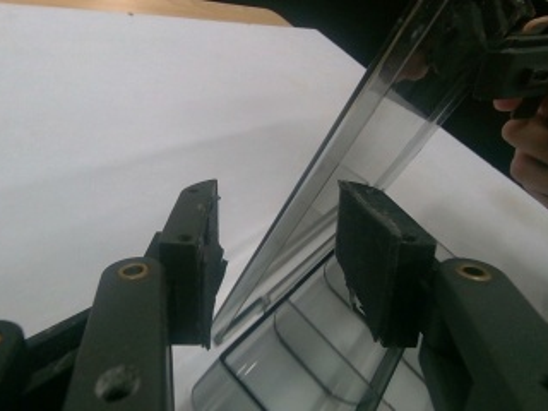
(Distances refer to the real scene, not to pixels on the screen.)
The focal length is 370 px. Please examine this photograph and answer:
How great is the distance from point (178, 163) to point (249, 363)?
142mm

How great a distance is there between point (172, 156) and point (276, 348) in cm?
14.6

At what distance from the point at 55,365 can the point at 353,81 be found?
1.886 feet

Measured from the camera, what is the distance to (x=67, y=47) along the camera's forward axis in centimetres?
28.5

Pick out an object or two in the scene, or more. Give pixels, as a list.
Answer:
- lid (357, 129)

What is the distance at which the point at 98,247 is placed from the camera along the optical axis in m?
0.181

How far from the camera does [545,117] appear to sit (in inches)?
9.97

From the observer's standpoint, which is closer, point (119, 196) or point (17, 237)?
point (17, 237)

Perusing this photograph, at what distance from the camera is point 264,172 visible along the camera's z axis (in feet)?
0.977

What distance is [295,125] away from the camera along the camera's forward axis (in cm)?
38.1

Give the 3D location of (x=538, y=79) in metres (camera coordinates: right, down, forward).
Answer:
(0.132, -0.063, 0.197)

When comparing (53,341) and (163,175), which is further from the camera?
(163,175)

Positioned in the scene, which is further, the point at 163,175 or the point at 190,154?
the point at 190,154

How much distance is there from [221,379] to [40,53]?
26.4 cm

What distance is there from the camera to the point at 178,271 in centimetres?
7.5

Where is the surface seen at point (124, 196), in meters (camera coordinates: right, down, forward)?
(-0.088, -0.006, 0.211)

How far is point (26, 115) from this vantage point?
0.217 metres

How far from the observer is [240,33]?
0.485 m
